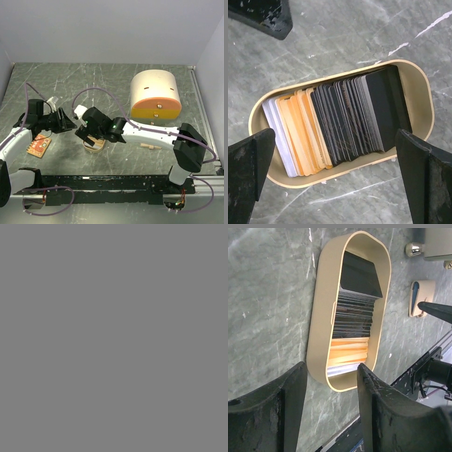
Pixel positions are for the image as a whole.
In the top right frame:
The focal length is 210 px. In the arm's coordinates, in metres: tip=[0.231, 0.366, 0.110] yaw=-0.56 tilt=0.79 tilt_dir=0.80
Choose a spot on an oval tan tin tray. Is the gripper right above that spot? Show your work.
Oval tan tin tray: at (418, 96)
Spot straight below the gripper: (323, 118)
Error right in the picture ≈ 0.111 m
Error up in the picture ≈ 0.021 m
Picture right, in the arm's axes = (cos(yaw), sin(yaw)) = (cos(-0.56), sin(-0.56)) = (0.847, -0.531)
Picture up, in the arm's axes = (-sin(yaw), cos(yaw)) = (0.531, 0.847)
Move = error right × picture right + error up × picture up = 0.111 × (0.847, -0.531) + 0.021 × (0.531, 0.847) = (0.105, -0.041) m
Goal = tip + move = (0.231, 0.366) + (0.105, -0.041) = (0.336, 0.325) m
Distance to move = √(0.105² + (-0.041)²) = 0.113 m
Lined up (within 0.02 m)? 0.113 ≥ 0.02, so no
